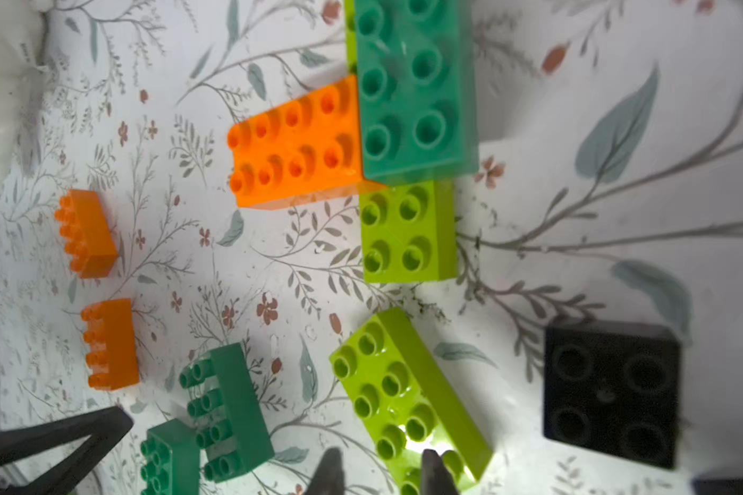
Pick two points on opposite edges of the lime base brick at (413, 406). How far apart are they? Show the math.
Real size ≈ 3.6 cm
Opposite edges: (370, 434), (449, 384)
Apparent size = sqrt((449 - 370)^2 + (434 - 384)^2) = 93 px
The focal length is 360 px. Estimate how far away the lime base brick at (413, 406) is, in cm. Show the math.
Depth = focal length * real size / apparent size = 360 * 3.6 / 93 = 13.9 cm
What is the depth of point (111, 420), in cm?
18.1
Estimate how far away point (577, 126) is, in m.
0.11
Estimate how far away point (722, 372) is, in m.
0.10
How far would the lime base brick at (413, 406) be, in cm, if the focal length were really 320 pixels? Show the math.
Depth = focal length * real size / apparent size = 320 * 3.6 / 93 = 12.4 cm
